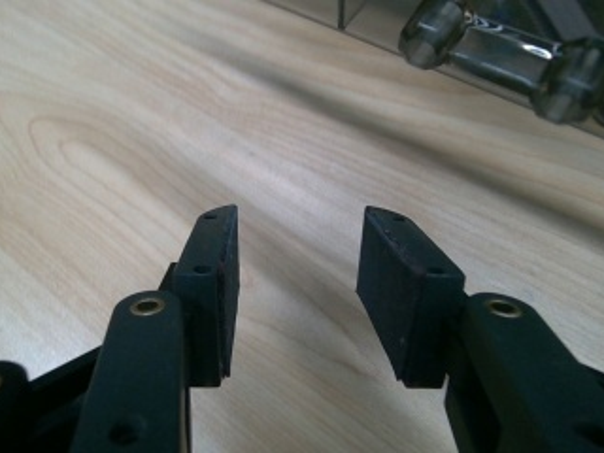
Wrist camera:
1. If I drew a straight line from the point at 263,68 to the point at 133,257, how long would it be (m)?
0.099 m.
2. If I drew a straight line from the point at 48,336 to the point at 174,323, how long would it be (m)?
0.092 m.
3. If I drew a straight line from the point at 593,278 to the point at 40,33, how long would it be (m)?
0.258 m.
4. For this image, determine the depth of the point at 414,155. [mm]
158 mm.
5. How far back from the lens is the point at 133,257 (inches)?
5.5 in.
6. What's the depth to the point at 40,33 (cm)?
19.5 cm.
